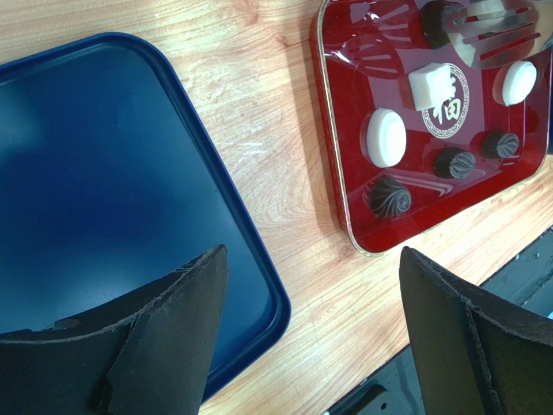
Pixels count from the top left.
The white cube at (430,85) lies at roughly 0.245 meters from the camera.
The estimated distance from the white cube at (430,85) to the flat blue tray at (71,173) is 0.218 meters.
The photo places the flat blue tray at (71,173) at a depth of 0.175 meters.
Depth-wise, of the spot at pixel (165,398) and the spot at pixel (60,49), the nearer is the spot at pixel (165,398).
